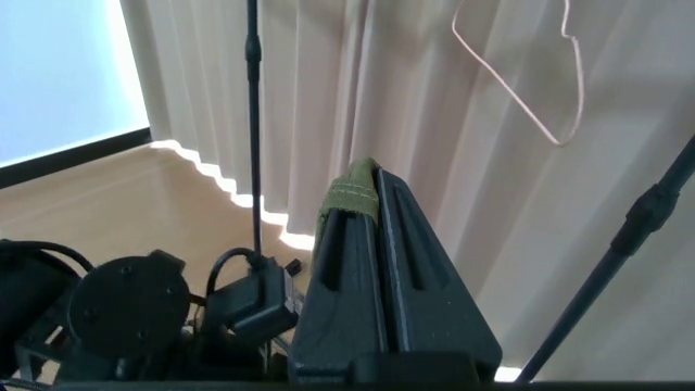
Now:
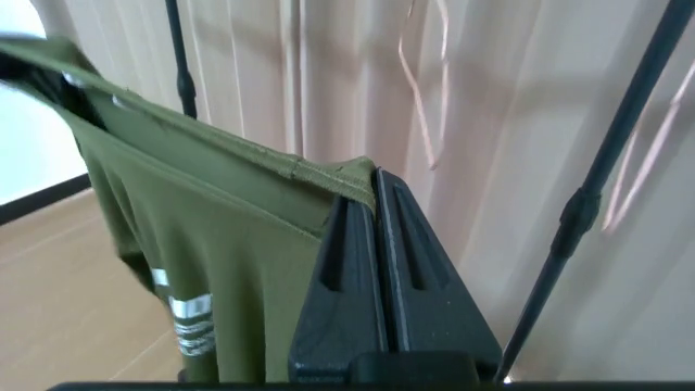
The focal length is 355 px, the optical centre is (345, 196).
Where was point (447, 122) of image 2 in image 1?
[507, 113]
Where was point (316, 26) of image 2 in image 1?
[385, 3]
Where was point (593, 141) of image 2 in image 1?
[664, 148]
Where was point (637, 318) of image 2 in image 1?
[683, 341]
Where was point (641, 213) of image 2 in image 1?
out of view
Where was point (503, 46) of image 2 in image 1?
[580, 38]
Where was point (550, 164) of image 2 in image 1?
[610, 168]
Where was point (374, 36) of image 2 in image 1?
[443, 18]
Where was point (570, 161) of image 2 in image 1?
[634, 166]
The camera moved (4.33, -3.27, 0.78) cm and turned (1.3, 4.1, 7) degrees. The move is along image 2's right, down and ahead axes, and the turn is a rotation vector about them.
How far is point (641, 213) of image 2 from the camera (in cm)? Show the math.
Match in image 1: out of view, so can't triangulate
Depth ≈ 67.1 cm
